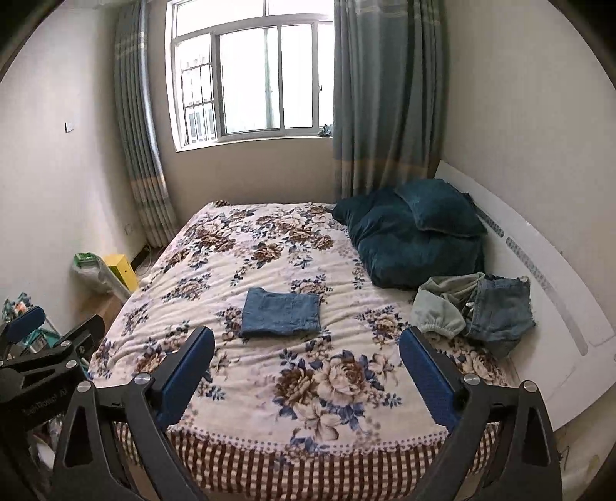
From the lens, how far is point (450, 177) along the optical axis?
1.380 meters

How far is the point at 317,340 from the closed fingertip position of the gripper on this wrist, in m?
0.750

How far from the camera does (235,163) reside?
70.43 inches

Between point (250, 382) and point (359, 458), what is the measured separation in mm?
425

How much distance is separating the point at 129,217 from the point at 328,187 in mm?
1924

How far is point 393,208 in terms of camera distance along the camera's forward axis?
1.180 metres

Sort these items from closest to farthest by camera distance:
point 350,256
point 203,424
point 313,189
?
point 203,424 → point 350,256 → point 313,189

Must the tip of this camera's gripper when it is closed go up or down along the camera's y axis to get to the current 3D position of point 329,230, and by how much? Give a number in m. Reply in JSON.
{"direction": "up", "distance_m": 0.221}

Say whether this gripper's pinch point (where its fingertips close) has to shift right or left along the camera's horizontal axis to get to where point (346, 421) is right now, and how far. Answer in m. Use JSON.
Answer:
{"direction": "right", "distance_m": 0.120}

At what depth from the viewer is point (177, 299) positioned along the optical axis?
3.230 ft

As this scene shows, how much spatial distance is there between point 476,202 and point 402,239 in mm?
613

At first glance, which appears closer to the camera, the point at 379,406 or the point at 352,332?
the point at 379,406

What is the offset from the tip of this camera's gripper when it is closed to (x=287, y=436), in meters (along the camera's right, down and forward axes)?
(-0.058, 0.480, 0.425)

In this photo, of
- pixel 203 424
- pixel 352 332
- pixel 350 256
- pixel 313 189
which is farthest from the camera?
pixel 313 189

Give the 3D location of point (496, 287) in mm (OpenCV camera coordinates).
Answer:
(806, 112, 762)

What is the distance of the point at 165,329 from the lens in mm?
847

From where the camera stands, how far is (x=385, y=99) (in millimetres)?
1359

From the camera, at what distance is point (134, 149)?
1513 mm

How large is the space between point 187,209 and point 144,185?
515mm

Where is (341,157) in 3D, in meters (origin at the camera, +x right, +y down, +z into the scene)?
(0.263, -0.772, 1.644)

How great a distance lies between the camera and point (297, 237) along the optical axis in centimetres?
137.0

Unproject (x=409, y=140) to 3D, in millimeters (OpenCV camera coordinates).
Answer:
(777, -909, 1509)

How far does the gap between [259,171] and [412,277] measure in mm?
1457

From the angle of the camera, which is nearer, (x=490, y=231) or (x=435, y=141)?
(x=490, y=231)

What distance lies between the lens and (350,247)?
1284 mm

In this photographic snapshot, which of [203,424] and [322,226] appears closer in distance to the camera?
[203,424]

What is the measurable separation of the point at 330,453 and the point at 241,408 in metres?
0.307
